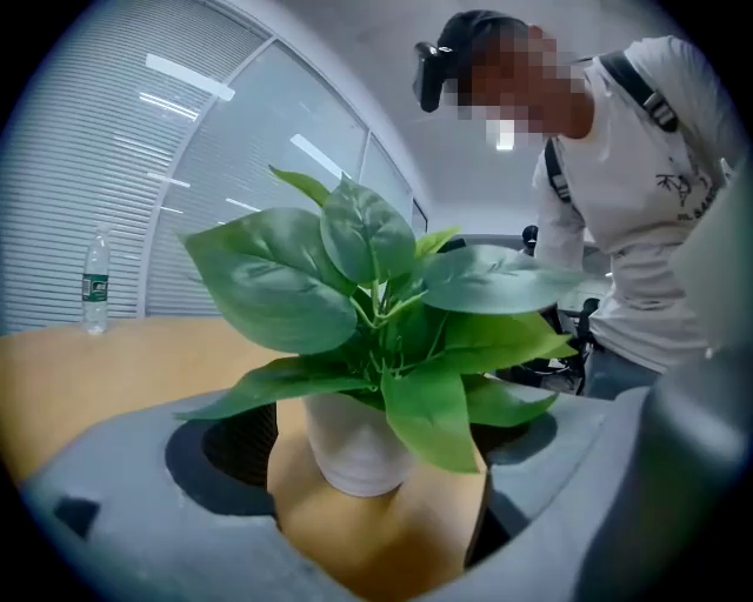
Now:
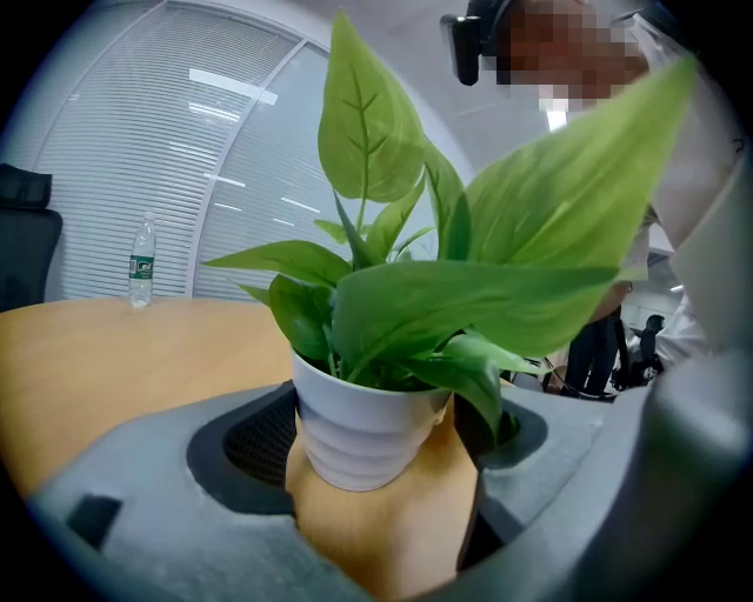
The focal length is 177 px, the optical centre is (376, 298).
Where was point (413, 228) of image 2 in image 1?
hidden
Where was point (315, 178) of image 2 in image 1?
[272, 183]
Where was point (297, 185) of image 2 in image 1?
[253, 190]
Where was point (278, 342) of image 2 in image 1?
[257, 357]
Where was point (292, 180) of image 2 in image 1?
[248, 185]
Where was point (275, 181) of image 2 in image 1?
[231, 186]
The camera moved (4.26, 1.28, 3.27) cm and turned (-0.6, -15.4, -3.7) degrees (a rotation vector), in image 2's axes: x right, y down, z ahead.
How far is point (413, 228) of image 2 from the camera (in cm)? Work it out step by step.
Match in image 1: hidden, so can't triangulate
Estimated depth ≈ 140.7 cm
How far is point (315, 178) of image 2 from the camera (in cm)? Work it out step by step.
Match in image 1: (272, 183)
Lens distortion: too large to triangulate
Estimated depth ≈ 80.7 cm
